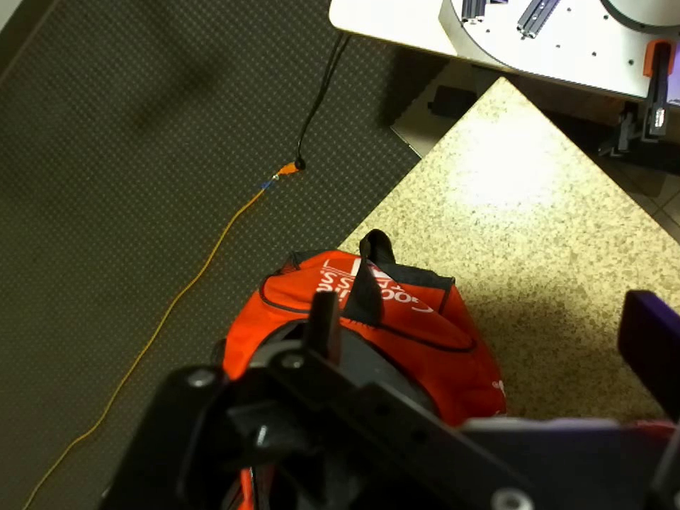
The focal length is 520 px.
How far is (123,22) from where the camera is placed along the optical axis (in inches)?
69.97

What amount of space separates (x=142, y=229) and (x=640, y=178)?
1.56 metres

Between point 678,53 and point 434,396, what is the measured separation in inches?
17.60

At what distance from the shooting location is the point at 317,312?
5.57 inches

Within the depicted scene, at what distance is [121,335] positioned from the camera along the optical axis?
6.237 ft

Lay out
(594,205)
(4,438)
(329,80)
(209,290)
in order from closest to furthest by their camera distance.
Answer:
(594,205) < (329,80) < (209,290) < (4,438)

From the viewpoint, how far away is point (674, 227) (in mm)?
1328

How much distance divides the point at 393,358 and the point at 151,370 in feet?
5.30

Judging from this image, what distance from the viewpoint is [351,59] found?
158.7cm

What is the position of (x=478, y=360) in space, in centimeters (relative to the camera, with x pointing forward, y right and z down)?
(54.3, 14.8, 11.2)

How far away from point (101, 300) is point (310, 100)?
1019mm

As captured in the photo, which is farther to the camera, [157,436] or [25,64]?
[25,64]

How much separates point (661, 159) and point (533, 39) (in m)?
0.91

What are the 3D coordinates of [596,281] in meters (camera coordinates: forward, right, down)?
(0.609, 0.313, 0.032)

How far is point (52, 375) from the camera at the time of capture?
199.6 cm

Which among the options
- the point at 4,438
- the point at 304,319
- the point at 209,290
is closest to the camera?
the point at 304,319

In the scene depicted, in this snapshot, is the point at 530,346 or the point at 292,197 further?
the point at 292,197

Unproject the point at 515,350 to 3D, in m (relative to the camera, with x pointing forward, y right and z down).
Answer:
(0.643, 0.223, 0.122)

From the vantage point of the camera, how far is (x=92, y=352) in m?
1.94

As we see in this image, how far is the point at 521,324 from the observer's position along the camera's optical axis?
639mm

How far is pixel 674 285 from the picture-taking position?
22.97 inches

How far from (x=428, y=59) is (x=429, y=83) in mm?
68

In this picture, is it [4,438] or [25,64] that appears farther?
[4,438]
